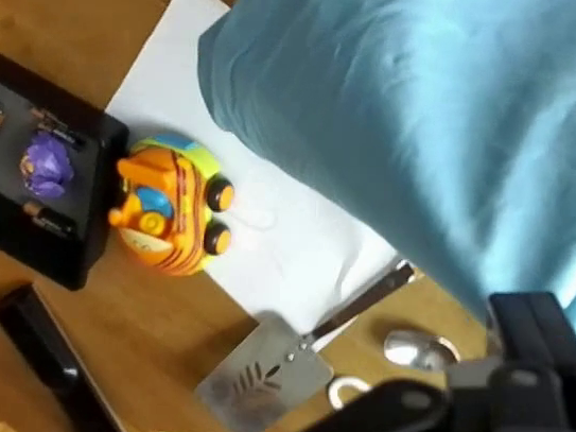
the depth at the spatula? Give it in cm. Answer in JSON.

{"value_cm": 71.0}

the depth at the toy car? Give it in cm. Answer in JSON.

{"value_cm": 62.4}

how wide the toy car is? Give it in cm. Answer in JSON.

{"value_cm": 8.4}

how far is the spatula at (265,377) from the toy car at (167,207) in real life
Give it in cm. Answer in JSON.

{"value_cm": 18.6}

